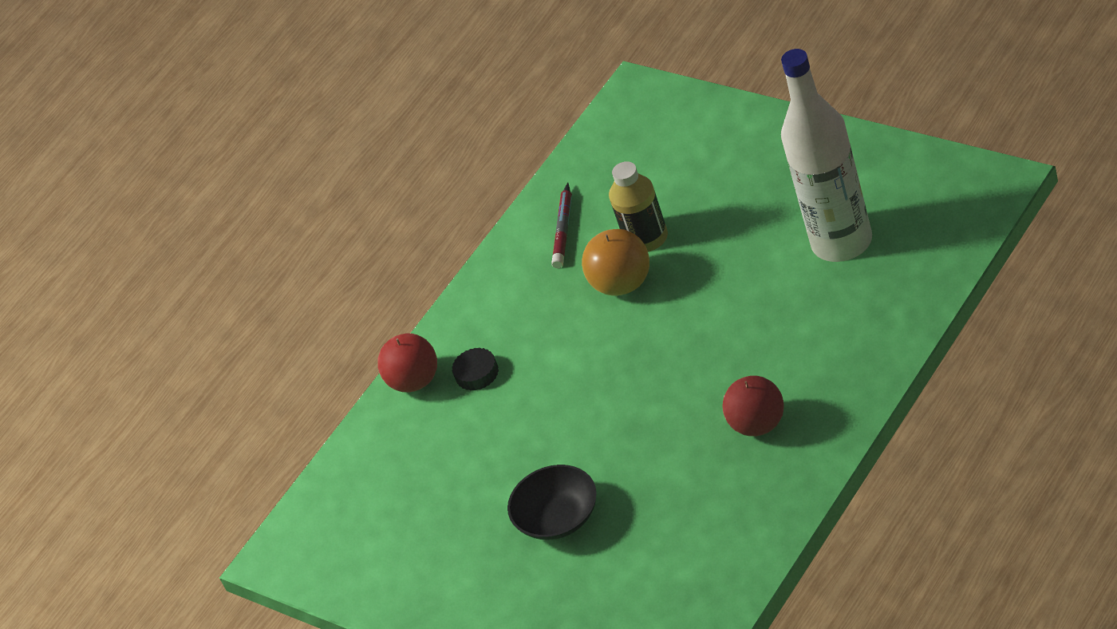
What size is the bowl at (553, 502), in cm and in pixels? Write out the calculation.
True size ≈ 10.1 cm
Edge pixels: (508, 502), (595, 502)
Size in the image = 595 - 508 = 87 px
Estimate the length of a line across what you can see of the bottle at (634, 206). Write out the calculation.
True size ≈ 5.5 cm
Edge pixels: (614, 214), (657, 199)
Size in the image = sqrt((657 - 614)^2 + (214 - 199)^2) = 46 px
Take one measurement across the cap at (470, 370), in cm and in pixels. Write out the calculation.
True size ≈ 5.4 cm
Edge pixels: (454, 377), (495, 360)
Size in the image = sqrt((495 - 454)^2 + (377 - 360)^2) = 44 px
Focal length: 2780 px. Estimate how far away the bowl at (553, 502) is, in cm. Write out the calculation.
Distance = focal length * true size / size in the image = 2780 * 10.1 / 87 = 322.7 cm
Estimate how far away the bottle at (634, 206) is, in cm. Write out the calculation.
Distance = focal length * true size / size in the image = 2780 * 5.5 / 46 = 332.4 cm
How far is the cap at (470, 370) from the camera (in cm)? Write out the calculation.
Distance = focal length * true size / size in the image = 2780 * 5.4 / 44 = 341.2 cm
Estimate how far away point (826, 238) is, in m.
3.335
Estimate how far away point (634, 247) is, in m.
3.374
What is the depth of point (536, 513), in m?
3.207
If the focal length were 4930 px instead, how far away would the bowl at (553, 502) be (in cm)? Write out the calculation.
Distance = focal length * true size / size in the image = 4930 * 10.1 / 87 = 572.3 cm
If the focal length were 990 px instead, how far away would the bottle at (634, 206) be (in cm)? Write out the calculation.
Distance = focal length * true size / size in the image = 990 * 5.5 / 46 = 118.4 cm
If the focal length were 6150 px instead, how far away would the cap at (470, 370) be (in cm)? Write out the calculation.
Distance = focal length * true size / size in the image = 6150 * 5.4 / 44 = 754.8 cm
